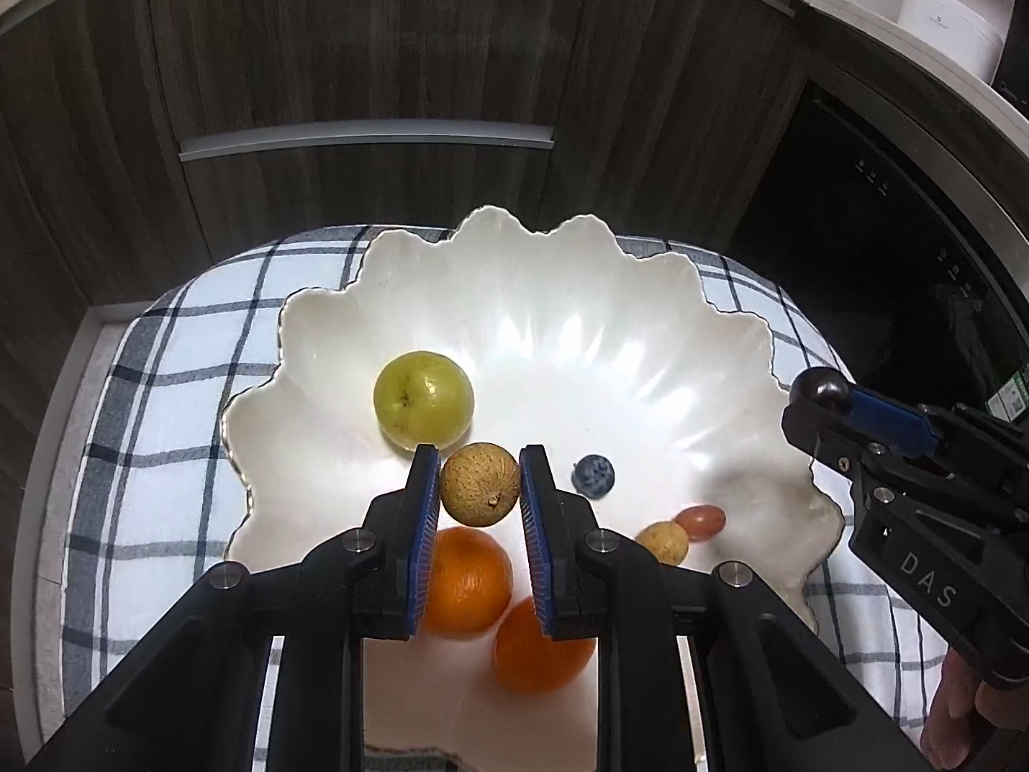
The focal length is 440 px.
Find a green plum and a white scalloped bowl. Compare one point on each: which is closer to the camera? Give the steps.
Green plum: pixel (422, 396), depth ~ 19.2 cm
White scalloped bowl: pixel (586, 347), depth ~ 26.6 cm
Compare the depths: 19.2 < 26.6
Closer to the camera: green plum
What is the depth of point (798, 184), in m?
0.556
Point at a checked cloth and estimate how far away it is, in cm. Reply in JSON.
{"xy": [158, 501], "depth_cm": 18.0}
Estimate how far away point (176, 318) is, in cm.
25.2
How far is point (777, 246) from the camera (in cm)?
63.2
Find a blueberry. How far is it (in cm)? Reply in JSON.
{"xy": [594, 474], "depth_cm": 20.7}
